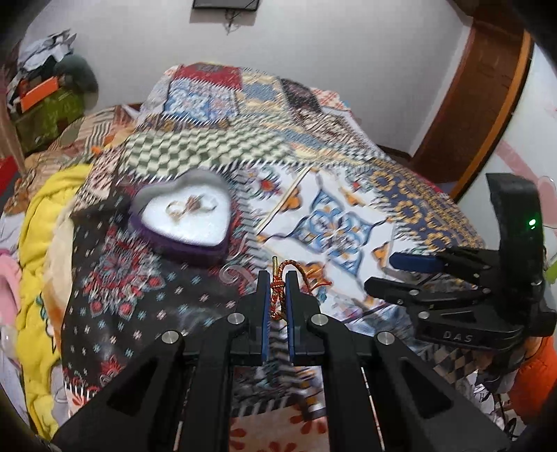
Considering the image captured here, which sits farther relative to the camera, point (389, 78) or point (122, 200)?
point (389, 78)

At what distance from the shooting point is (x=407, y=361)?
0.165 feet

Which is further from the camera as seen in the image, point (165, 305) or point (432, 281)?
point (432, 281)

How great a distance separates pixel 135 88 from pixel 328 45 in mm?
1382

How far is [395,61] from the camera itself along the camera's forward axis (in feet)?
3.885

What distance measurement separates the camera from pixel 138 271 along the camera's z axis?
0.154 meters

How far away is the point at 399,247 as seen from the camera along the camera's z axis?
0.233m

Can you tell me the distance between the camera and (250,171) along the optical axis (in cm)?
25.2

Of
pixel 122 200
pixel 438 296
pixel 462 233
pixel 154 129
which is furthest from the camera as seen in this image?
pixel 154 129

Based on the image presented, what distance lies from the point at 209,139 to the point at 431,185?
1.357 feet

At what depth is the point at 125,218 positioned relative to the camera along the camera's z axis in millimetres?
178

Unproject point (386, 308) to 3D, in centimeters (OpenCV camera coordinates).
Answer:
(10.7, 8.5, 18.2)

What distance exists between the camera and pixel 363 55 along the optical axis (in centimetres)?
115.5

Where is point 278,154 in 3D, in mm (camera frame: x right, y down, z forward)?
(-1, -97, 288)

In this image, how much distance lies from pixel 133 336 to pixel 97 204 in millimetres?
161

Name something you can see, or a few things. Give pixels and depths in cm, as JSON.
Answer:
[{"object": "purple heart-shaped box", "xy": [185, 223], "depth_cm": 17.9}]

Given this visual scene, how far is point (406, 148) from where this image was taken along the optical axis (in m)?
2.002

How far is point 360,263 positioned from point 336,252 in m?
0.030
